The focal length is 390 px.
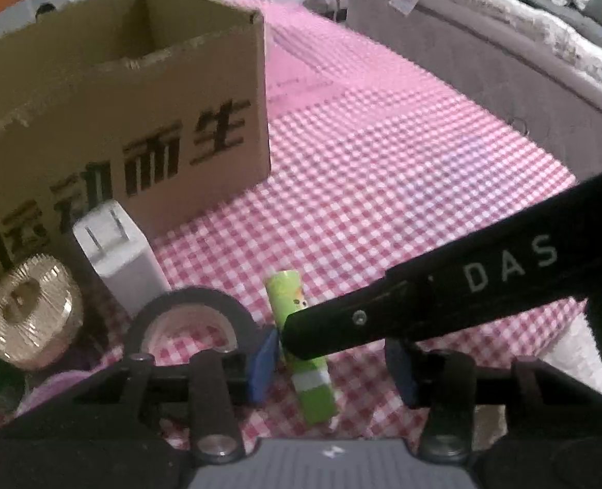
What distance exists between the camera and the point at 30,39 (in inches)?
9.09

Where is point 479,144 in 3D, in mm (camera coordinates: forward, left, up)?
(263, -133, 75)

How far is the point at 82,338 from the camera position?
0.17 metres

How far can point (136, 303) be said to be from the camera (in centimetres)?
16.5

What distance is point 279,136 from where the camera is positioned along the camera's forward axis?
0.27 meters

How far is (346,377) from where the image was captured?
6.30 inches

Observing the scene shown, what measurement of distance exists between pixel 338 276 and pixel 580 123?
0.43 meters

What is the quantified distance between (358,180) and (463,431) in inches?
7.39

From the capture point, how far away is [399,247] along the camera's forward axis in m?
0.20

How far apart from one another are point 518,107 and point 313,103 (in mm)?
364

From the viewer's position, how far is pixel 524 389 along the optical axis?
7.3 centimetres

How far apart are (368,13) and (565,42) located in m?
0.40

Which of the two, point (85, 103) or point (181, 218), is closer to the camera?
point (85, 103)

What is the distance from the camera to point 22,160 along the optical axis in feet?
0.41

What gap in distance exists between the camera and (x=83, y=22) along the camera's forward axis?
0.25 metres

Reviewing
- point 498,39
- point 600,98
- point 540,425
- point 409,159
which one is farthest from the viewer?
point 498,39

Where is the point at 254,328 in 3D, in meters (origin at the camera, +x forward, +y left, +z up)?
(0.161, 0.020, -0.035)

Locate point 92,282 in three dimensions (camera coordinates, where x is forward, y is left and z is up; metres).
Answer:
(0.185, 0.111, -0.020)

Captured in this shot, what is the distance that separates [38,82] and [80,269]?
0.21 metres

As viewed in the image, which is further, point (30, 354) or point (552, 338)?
point (552, 338)

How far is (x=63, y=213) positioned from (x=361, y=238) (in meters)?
0.15

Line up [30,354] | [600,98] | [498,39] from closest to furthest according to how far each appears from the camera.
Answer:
[30,354], [600,98], [498,39]

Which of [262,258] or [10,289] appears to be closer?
[10,289]
